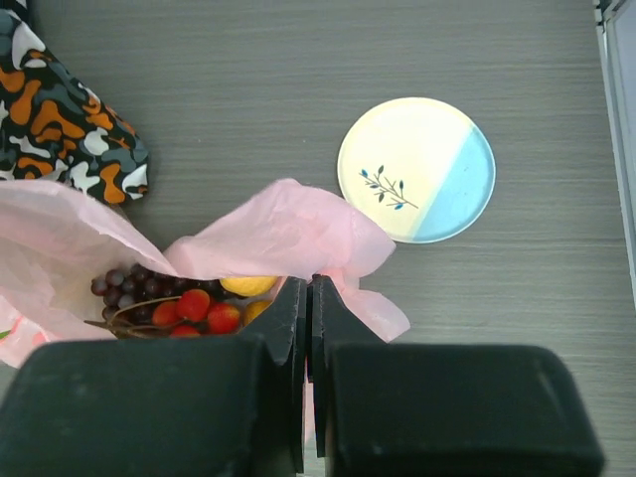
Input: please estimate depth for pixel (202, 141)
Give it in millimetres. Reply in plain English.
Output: Along the camera's viewing axis, pixel (202, 141) is 568 millimetres out.
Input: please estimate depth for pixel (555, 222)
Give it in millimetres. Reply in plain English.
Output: Along the camera's viewing axis, pixel (555, 222) is 506 millimetres out.
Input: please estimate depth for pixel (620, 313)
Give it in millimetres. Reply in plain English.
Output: Along the camera's viewing axis, pixel (620, 313) is 476 millimetres out.
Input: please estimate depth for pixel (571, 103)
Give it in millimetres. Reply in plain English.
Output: Along the camera's viewing axis, pixel (571, 103) is 540 millimetres out.
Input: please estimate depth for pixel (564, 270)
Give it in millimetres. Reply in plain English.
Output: Along the camera's viewing axis, pixel (564, 270) is 492 millimetres out.
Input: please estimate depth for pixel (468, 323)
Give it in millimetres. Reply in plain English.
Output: Along the camera's viewing axis, pixel (468, 323) is 486 millimetres out.
